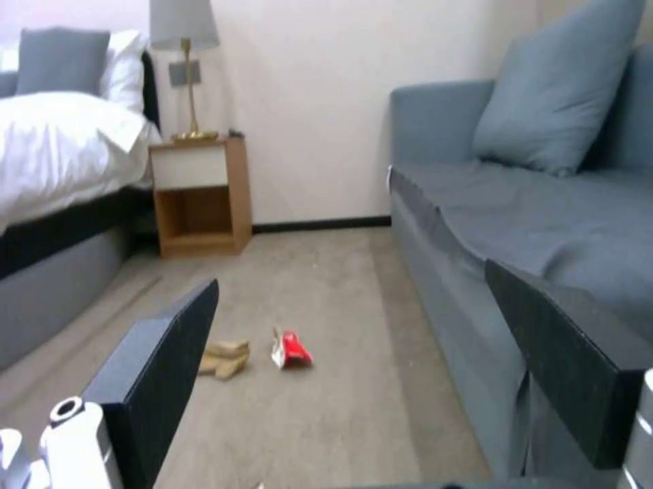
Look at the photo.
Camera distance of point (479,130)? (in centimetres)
153.2 centimetres
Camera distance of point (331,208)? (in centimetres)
194.9 centimetres
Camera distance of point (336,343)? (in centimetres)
95.5 centimetres
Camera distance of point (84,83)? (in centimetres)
151.8 centimetres
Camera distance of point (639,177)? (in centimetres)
90.8 centimetres
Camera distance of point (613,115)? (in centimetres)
105.9 centimetres
